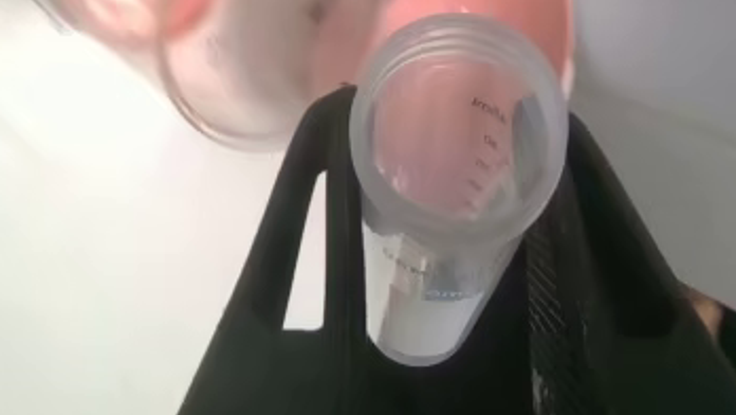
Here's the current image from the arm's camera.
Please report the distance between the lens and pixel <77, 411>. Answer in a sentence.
Pixel <77, 411> has a depth from the camera of 13.8 inches.

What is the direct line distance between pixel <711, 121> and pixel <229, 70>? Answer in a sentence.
The estimated distance from pixel <229, 70> to pixel <711, 121> is 12.7 inches.

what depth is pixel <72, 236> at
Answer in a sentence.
Relative to the camera, pixel <72, 236> sits at a depth of 12.0 inches.

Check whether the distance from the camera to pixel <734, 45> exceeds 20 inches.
nope

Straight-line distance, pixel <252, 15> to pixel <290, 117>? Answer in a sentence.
distance from pixel <252, 15> to pixel <290, 117> is roughly 2.4 inches

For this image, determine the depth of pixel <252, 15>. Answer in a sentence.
Pixel <252, 15> sits 12.3 inches from the camera.

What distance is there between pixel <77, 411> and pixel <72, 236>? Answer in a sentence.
Pixel <77, 411> and pixel <72, 236> are 4.0 inches apart.

